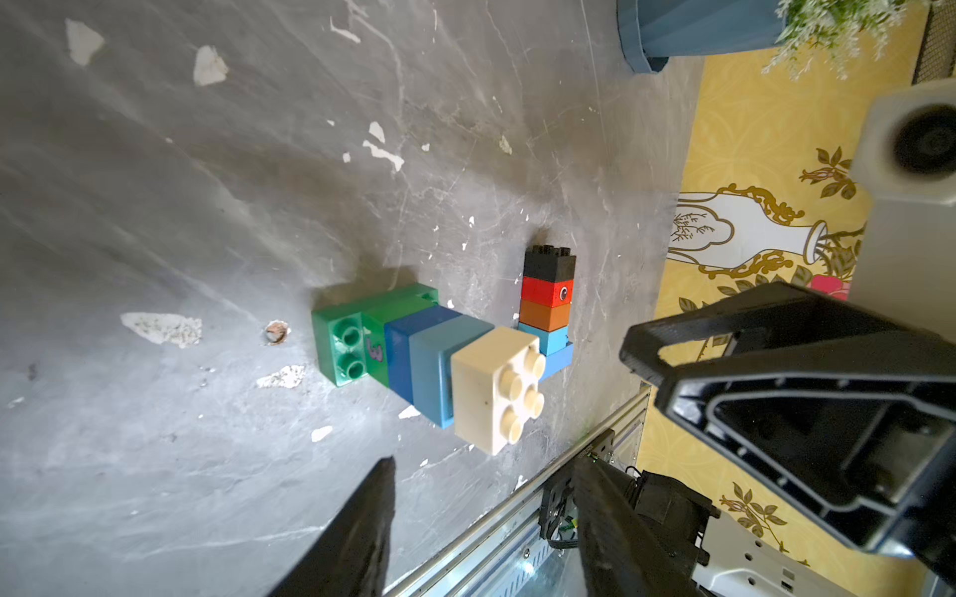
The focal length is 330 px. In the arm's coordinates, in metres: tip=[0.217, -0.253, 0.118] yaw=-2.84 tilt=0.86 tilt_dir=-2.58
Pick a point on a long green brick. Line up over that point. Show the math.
Long green brick: pixel (337, 342)
Where the gripper would land: (331, 368)
Error right in the picture ≈ 0.004 m
Error up in the picture ≈ 0.011 m
Picture right, in the arm's axes = (cos(yaw), sin(yaw)) = (cos(-2.84), sin(-2.84)) = (-0.955, -0.297)
Picture up, in the arm's axes = (-sin(yaw), cos(yaw)) = (0.297, -0.955)
Move = error right × picture right + error up × picture up = 0.004 × (-0.955, -0.297) + 0.011 × (0.297, -0.955) = (-0.001, -0.012) m
New position = tip + move = (0.217, -0.253) + (-0.001, -0.012) = (0.216, -0.265) m
Distance to move = √((-0.001)² + (-0.012)²) = 0.012 m
Already lined up (within 0.02 m)? 0.012 < 0.02, so yes
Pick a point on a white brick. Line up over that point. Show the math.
White brick: pixel (496, 386)
Where the gripper would land: (331, 368)
Error right in the picture ≈ 0.020 m
Error up in the picture ≈ 0.015 m, after correcting for the viewing angle (in raw pixels, the point is below the landing spot)
Picture right, in the arm's axes = (cos(yaw), sin(yaw)) = (cos(-2.84), sin(-2.84)) = (-0.955, -0.297)
Picture up, in the arm's axes = (-sin(yaw), cos(yaw)) = (0.297, -0.955)
Move = error right × picture right + error up × picture up = 0.020 × (-0.955, -0.297) + 0.015 × (0.297, -0.955) = (-0.015, -0.020) m
New position = tip + move = (0.217, -0.253) + (-0.015, -0.020) = (0.202, -0.273) m
Distance to move = √((-0.015)² + (-0.020)²) = 0.025 m
Already lined up (within 0.02 m)? 0.025 ≥ 0.02, so no
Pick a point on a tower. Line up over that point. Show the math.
Tower: pixel (434, 361)
Where the gripper would land: (331, 368)
Error right in the picture ≈ 0.015 m
Error up in the picture ≈ 0.016 m
Picture right, in the arm's axes = (cos(yaw), sin(yaw)) = (cos(-2.84), sin(-2.84)) = (-0.955, -0.297)
Picture up, in the arm's axes = (-sin(yaw), cos(yaw)) = (0.297, -0.955)
Move = error right × picture right + error up × picture up = 0.015 × (-0.955, -0.297) + 0.016 × (0.297, -0.955) = (-0.010, -0.020) m
New position = tip + move = (0.217, -0.253) + (-0.010, -0.020) = (0.207, -0.273) m
Distance to move = √((-0.010)² + (-0.020)²) = 0.022 m
Already lined up (within 0.02 m)? 0.022 ≥ 0.02, so no
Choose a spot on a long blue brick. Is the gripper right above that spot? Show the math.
Long blue brick: pixel (558, 359)
Where the gripper would land: (331, 368)
Error right in the picture ≈ 0.186 m
Error up in the picture ≈ -0.059 m, after correcting for the viewing angle (in raw pixels, the point is above the landing spot)
Picture right, in the arm's axes = (cos(yaw), sin(yaw)) = (cos(-2.84), sin(-2.84)) = (-0.955, -0.297)
Picture up, in the arm's axes = (-sin(yaw), cos(yaw)) = (0.297, -0.955)
Move = error right × picture right + error up × picture up = 0.186 × (-0.955, -0.297) + (-0.059) × (0.297, -0.955) = (-0.195, 0.001) m
New position = tip + move = (0.217, -0.253) + (-0.195, 0.001) = (0.022, -0.252) m
Distance to move = √((-0.195)² + 0.001²) = 0.195 m
Lined up (within 0.02 m)? 0.195 ≥ 0.02, so no
